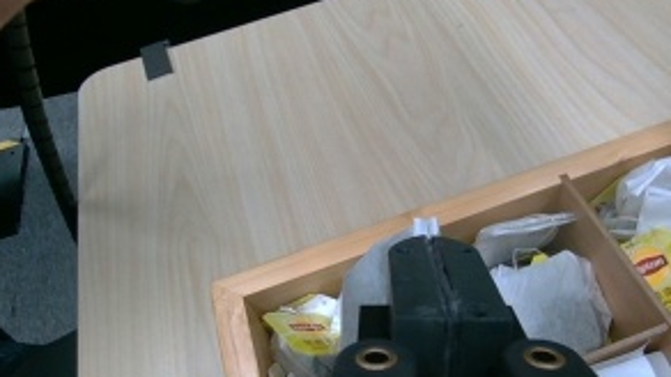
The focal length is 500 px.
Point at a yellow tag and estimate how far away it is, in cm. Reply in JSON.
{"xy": [302, 329], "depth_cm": 20.0}
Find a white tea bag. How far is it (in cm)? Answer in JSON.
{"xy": [550, 290], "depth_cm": 18.2}
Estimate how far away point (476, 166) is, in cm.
30.9
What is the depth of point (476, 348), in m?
0.080
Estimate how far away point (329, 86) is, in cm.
36.5
